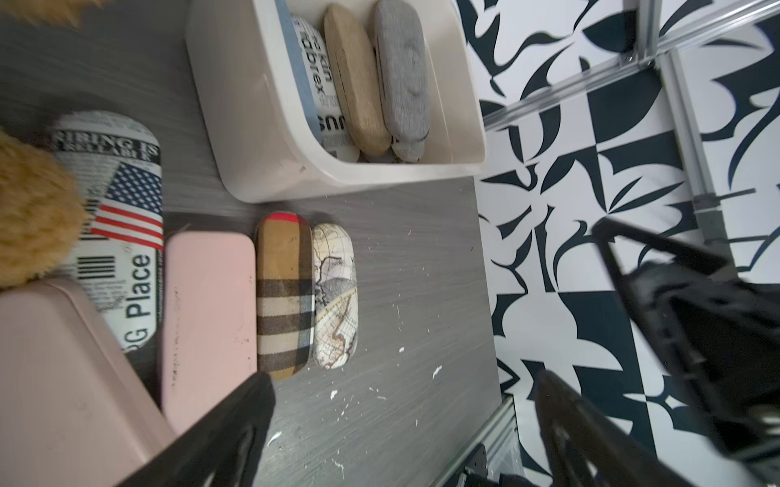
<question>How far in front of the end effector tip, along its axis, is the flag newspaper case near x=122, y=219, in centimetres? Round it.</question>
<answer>11</answer>
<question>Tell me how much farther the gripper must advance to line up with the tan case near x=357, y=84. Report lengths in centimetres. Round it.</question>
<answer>25</answer>
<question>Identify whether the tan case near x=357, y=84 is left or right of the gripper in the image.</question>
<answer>left</answer>
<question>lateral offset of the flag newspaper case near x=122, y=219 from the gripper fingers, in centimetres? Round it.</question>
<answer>left 19</answer>
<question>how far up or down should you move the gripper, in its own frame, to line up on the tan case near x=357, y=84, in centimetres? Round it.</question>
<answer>up 9</answer>
